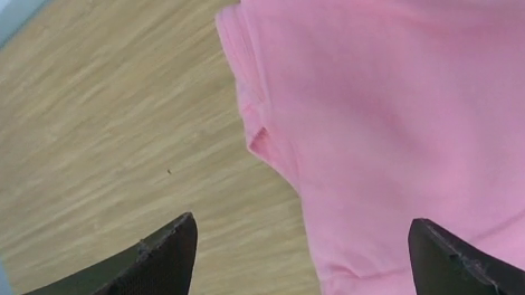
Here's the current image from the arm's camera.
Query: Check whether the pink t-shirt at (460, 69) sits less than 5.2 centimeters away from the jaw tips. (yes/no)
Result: no
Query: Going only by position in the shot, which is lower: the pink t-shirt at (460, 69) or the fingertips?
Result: the fingertips
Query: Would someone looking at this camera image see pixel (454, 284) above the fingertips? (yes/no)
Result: no
